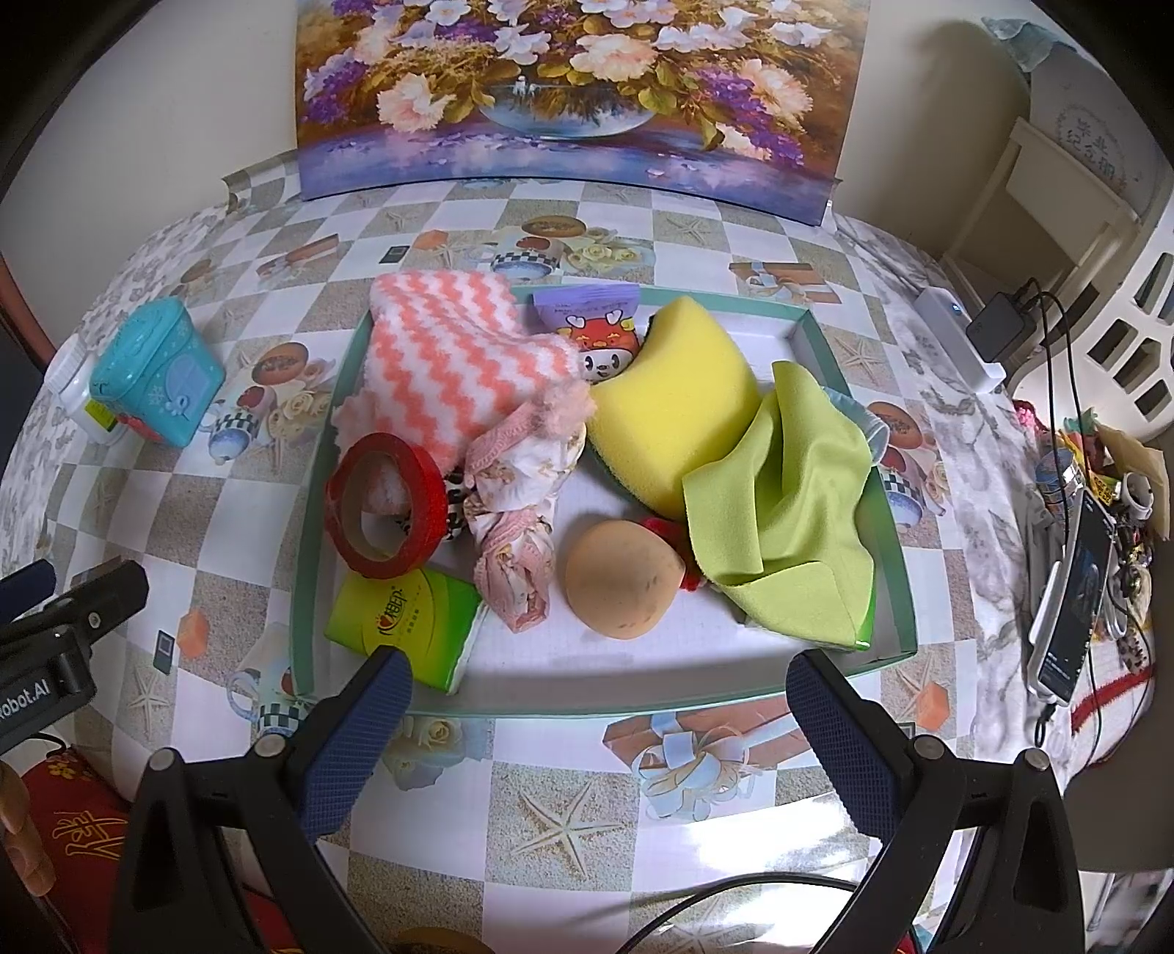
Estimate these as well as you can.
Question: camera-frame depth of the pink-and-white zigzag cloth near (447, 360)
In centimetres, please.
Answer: approximately 18 centimetres

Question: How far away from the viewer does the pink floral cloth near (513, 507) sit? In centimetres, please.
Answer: approximately 17 centimetres

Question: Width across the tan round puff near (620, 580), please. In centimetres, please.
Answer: approximately 5 centimetres

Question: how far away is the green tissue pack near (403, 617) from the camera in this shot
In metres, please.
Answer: approximately 0.17 metres

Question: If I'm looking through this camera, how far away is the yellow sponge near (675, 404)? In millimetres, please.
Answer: approximately 187 millimetres

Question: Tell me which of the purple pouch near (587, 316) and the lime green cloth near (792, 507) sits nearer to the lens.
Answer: the lime green cloth

